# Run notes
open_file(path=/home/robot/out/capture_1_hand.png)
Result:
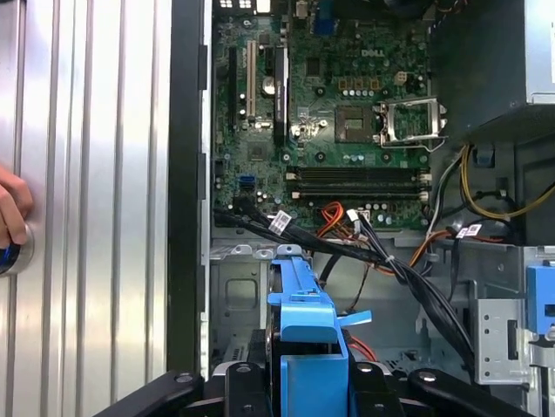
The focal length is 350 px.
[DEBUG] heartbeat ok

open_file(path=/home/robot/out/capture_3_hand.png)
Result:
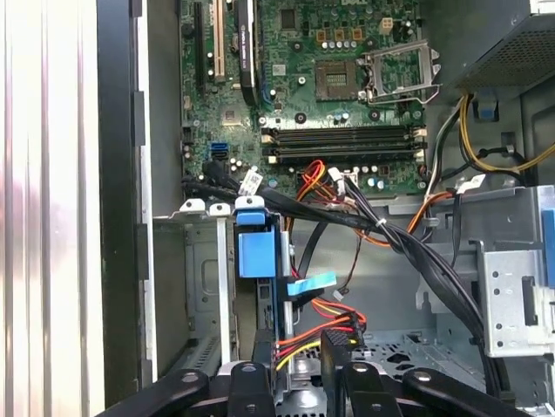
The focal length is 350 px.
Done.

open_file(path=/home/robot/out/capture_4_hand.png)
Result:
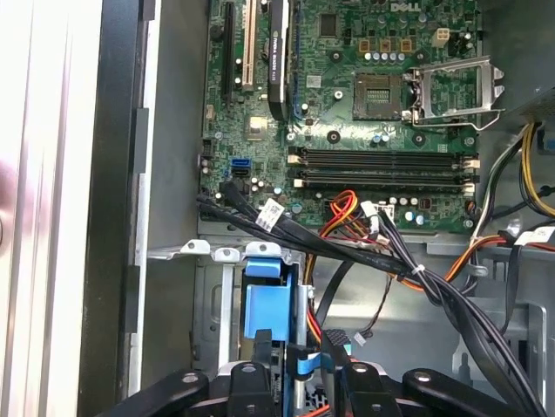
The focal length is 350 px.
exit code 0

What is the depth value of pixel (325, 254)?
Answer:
about 248mm
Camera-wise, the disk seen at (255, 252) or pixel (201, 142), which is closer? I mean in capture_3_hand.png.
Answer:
the disk seen at (255, 252)
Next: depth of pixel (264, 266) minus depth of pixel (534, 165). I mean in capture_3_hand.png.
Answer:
about -125mm
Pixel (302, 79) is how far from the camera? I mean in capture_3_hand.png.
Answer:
about 349mm
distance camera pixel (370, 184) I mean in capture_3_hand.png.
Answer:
about 338mm
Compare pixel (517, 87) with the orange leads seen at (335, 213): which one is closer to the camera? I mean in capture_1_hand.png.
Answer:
pixel (517, 87)
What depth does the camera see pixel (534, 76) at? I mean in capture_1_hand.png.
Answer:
about 256mm
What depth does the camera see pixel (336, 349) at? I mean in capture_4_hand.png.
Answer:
about 135mm
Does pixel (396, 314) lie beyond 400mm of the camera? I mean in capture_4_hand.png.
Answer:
no
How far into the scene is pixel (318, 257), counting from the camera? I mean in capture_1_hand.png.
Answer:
about 402mm
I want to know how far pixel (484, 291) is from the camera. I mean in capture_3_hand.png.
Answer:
about 199mm
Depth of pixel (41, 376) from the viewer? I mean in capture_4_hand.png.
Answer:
about 339mm
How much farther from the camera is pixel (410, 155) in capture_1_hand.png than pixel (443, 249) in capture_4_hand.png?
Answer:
89mm
